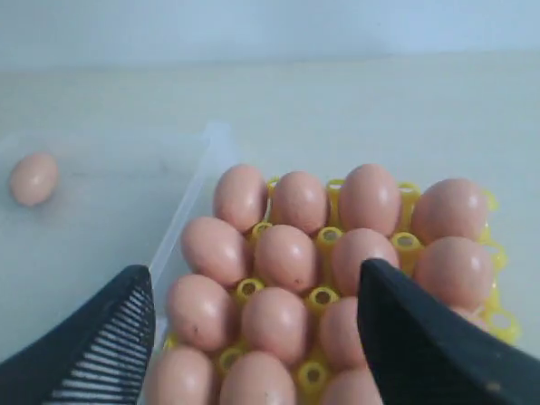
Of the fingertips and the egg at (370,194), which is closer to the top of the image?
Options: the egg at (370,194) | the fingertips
the egg at (370,194)
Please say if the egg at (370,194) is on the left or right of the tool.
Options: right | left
right
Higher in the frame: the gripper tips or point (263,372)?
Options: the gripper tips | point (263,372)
the gripper tips
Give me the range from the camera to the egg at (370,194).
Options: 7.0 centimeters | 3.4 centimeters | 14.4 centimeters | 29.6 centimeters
29.6 centimeters
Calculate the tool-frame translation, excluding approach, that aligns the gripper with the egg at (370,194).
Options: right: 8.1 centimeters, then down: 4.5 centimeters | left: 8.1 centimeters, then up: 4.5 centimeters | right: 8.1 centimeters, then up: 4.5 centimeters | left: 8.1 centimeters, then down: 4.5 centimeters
right: 8.1 centimeters, then down: 4.5 centimeters
